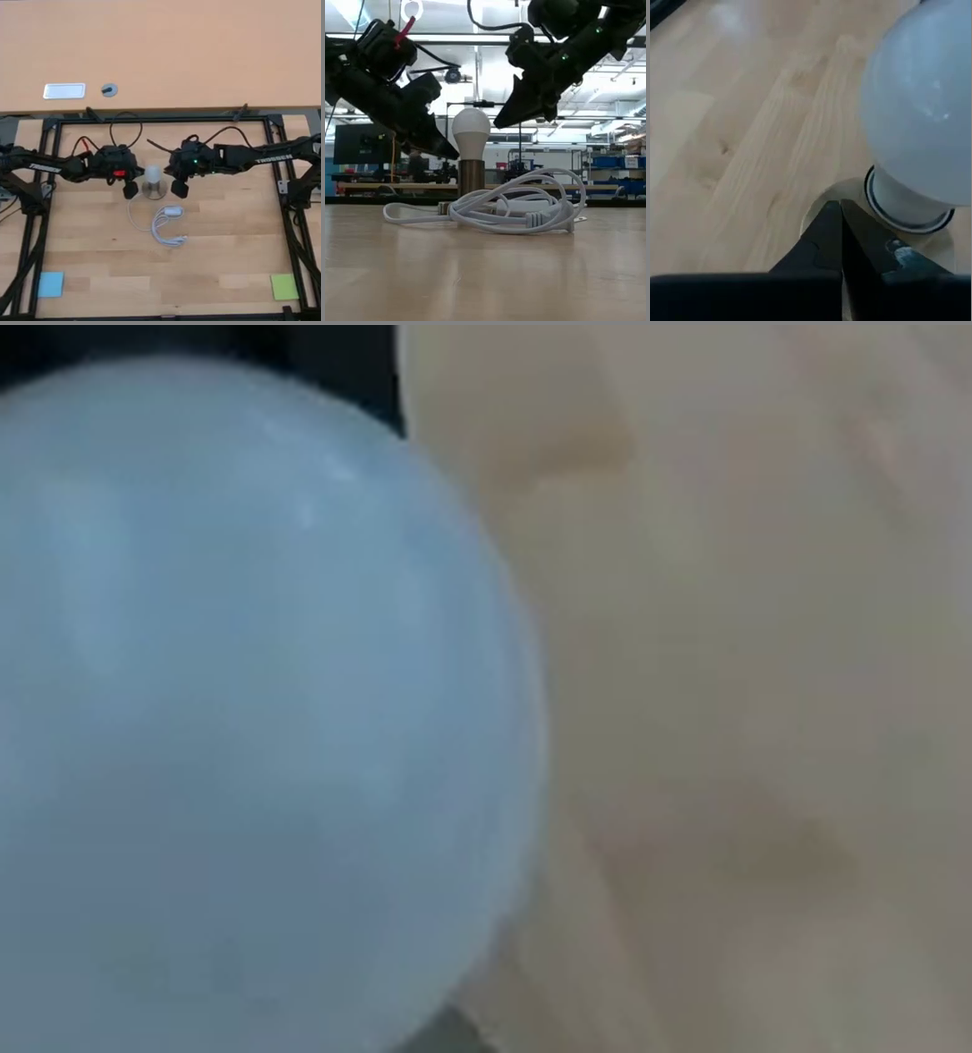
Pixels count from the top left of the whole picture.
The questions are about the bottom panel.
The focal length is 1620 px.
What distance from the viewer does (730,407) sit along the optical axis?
0.346 m

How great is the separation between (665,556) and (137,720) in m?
0.211

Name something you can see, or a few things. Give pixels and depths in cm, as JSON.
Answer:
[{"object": "bulb", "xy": [172, 731], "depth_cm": 12.0}]

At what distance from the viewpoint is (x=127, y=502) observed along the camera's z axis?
0.125 m

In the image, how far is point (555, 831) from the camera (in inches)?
11.06

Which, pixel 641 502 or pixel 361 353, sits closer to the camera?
pixel 361 353

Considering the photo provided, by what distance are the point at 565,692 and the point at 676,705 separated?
2.0 cm

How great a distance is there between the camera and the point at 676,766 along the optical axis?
0.292 m

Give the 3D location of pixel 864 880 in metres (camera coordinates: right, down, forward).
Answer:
(0.062, 0.033, 0.281)

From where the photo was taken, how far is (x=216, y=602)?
124 millimetres

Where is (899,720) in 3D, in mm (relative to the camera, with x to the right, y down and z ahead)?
(72, 7, 302)

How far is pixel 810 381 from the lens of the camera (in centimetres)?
35.2

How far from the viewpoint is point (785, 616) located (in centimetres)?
31.4

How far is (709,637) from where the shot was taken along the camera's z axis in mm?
309

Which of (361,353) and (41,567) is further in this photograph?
(361,353)

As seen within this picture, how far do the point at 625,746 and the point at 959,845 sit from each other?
5.8 centimetres

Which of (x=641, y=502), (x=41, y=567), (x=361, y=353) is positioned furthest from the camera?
(x=641, y=502)
